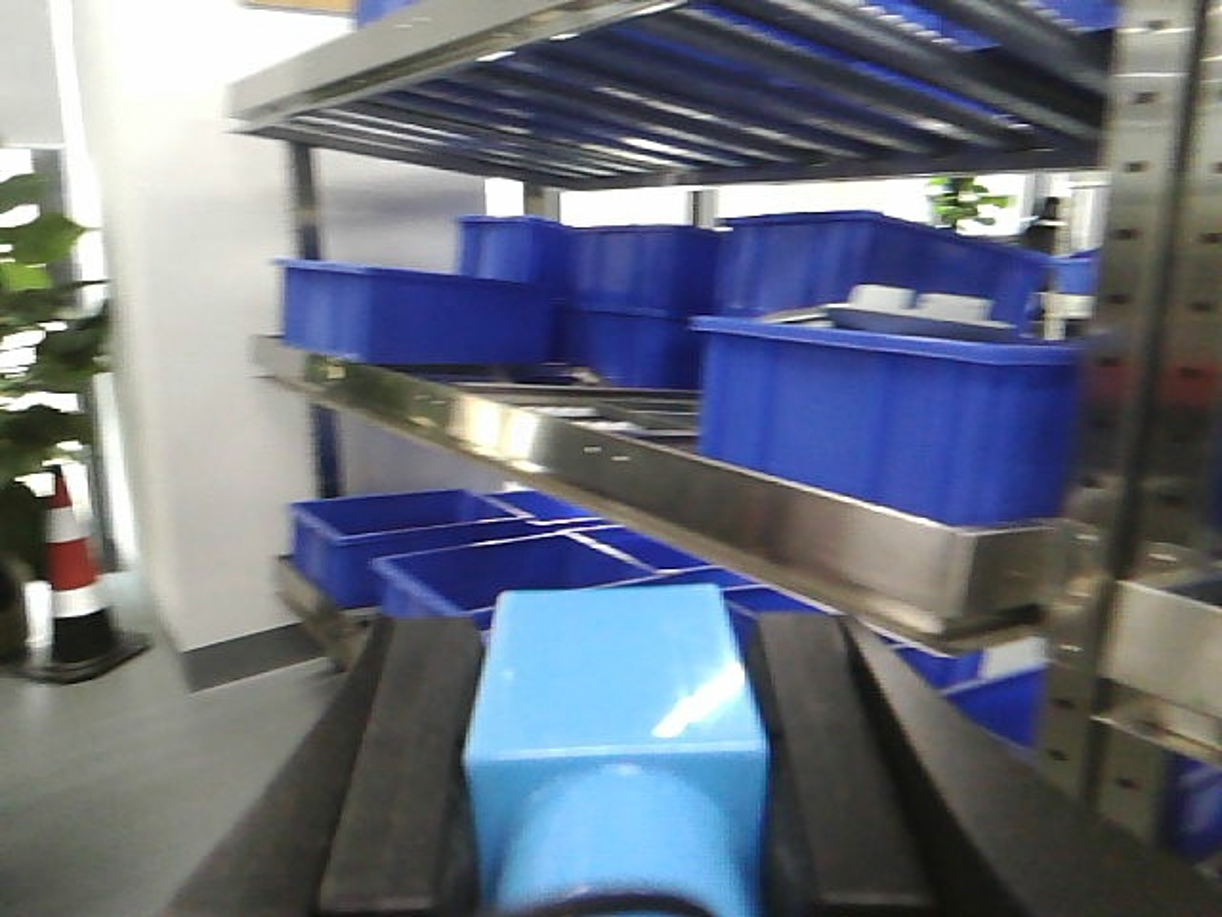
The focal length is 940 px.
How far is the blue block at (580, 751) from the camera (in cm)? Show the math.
True span ≈ 2.8 cm
Opposite edges: (466, 751), (766, 751)
Span in the image = 766 - 466 = 300 px
Depth = focal length * true span / span in the image = 940 * 2.8 / 300 = 8.8 cm
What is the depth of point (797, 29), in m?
1.137
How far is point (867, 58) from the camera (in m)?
1.216
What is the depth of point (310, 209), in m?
2.191
